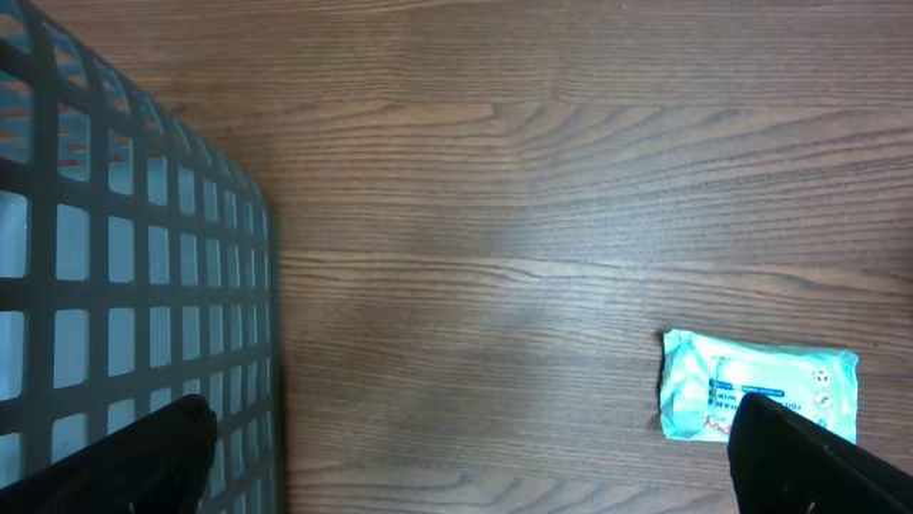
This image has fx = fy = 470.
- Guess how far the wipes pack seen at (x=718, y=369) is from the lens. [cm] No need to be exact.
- Roughly 31 centimetres
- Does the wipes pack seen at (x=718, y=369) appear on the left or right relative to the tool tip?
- Right
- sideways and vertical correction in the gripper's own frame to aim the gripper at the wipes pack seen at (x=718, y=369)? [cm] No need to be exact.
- Right: 18 centimetres, down: 13 centimetres
